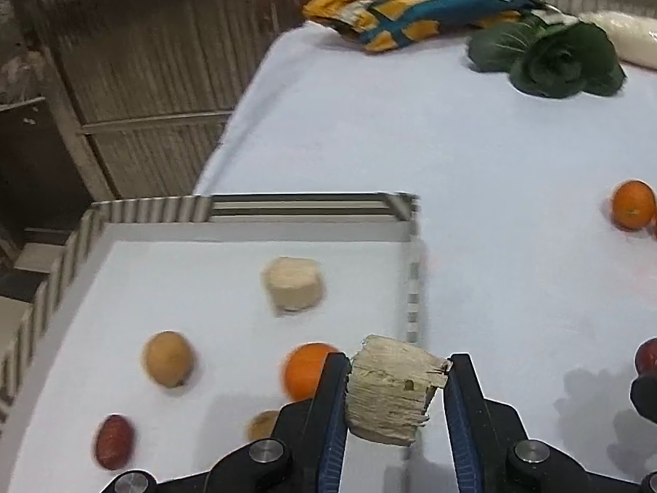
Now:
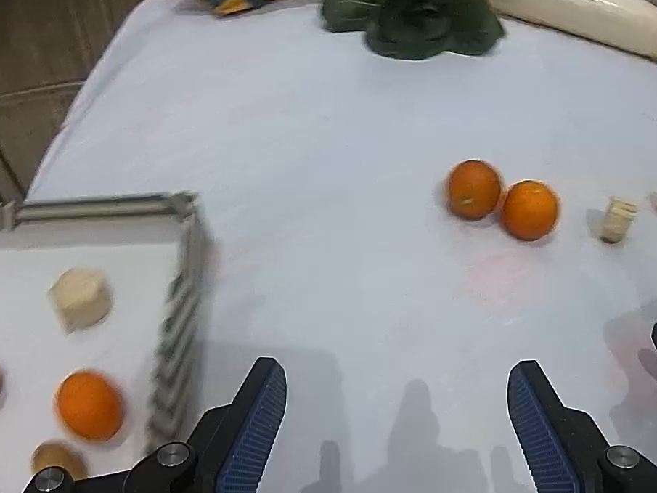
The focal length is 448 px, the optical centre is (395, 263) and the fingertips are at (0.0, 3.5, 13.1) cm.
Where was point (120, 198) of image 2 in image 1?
[334, 195]
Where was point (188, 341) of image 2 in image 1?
[423, 319]
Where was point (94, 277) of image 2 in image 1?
[310, 265]
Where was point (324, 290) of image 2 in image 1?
[522, 286]
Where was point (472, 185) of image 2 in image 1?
[636, 200]
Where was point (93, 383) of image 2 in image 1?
[327, 353]
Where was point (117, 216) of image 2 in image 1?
[329, 211]
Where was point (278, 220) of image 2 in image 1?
[473, 227]
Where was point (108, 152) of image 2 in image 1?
[290, 164]
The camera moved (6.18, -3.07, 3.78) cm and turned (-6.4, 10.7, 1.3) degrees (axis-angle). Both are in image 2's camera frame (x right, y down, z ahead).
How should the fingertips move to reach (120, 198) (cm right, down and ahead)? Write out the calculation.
Match in image 1: (334, 195)
Lens distortion: too large to triangulate
Depth by eye ≈ 19.7 cm
Right of the camera ≈ -14.1 cm
Down from the camera ≈ -3.3 cm
Offset = (right, down, depth) − fingertips = (-14.1, -3.3, 19.7) − (0.0, 3.5, 13.1) = (-14.1, -6.8, 6.6) cm
Between the fingers? no
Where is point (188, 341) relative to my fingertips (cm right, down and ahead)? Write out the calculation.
Match in image 1: (423, 319)
Lens distortion: too large to triangulate
Depth by eye ≈ 18.6 cm
Right of the camera ≈ -9.4 cm
Down from the camera ≈ 3.6 cm
Offset = (right, down, depth) − fingertips = (-9.4, 3.6, 18.6) − (0.0, 3.5, 13.1) = (-9.4, 0.1, 5.5) cm
Between the fingers? no
